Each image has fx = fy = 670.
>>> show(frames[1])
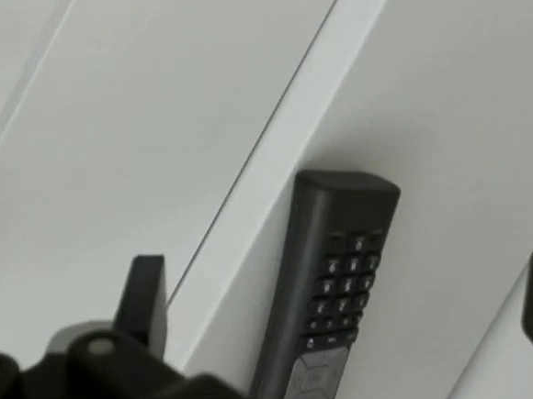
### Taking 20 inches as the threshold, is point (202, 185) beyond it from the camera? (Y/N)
Y

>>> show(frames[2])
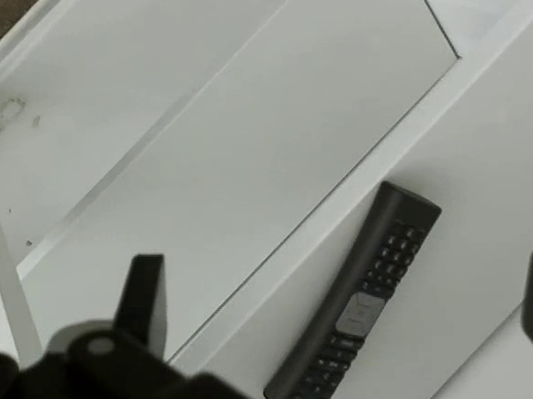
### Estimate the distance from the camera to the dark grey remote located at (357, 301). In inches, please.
20.0 inches

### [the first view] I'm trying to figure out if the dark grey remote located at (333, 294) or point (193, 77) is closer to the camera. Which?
The dark grey remote located at (333, 294)

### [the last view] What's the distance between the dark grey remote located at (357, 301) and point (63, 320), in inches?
15.3 inches

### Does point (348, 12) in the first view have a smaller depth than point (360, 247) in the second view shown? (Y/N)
Y

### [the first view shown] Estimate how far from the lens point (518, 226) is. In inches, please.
18.0 inches

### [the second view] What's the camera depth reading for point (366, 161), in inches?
20.0 inches

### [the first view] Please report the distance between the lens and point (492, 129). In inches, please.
15.4 inches

